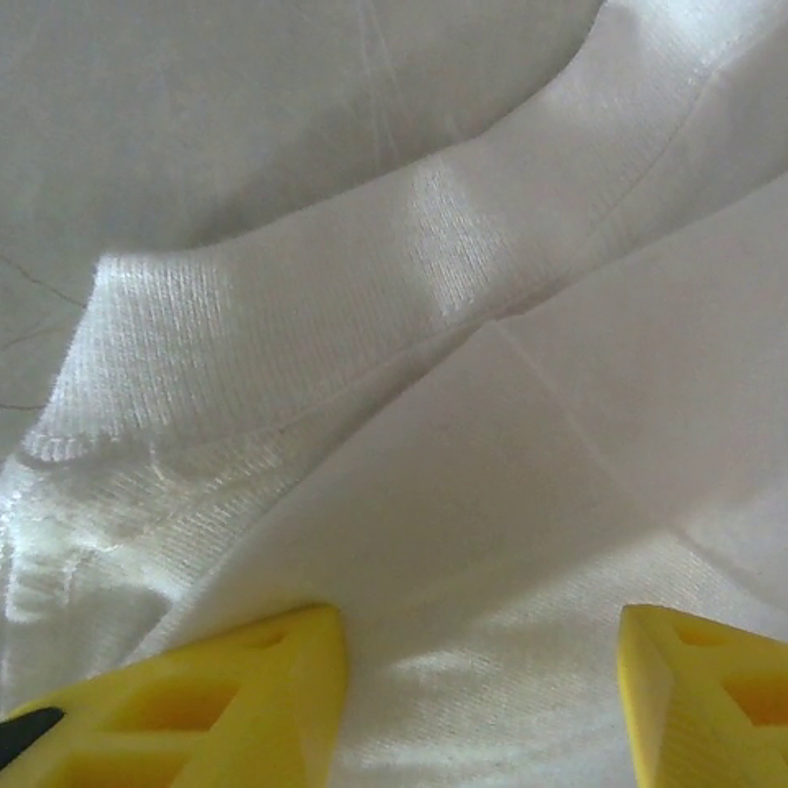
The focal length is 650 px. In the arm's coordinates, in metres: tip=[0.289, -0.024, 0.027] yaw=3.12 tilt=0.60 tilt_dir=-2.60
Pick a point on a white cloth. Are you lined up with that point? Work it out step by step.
White cloth: pixel (747, 427)
Going straight down, the gripper lands at: (452, 616)
Gap right in the picture: about 0.068 m
Gap up in the picture: about 0.022 m
Picture right, in the arm's axes = (cos(yaw), sin(yaw)) = (cos(3.12), sin(3.12)) = (-1.000, 0.022)
Picture up, in the arm's axes = (-sin(yaw), cos(yaw)) = (-0.022, -1.000)
Move = gap right * picture right + gap up * picture up = 0.068 * (-1.000, 0.022) + 0.022 * (-0.022, -1.000) = (-0.068, -0.021) m
Goal = tip + move = (0.289, -0.024) + (-0.068, -0.021) = (0.221, -0.045) m
Length of the move = sqrt((-0.068)^2 + (-0.021)^2) = 0.071 m
Lined up (within 0.02 m)? 0.071 >= 0.02, so no
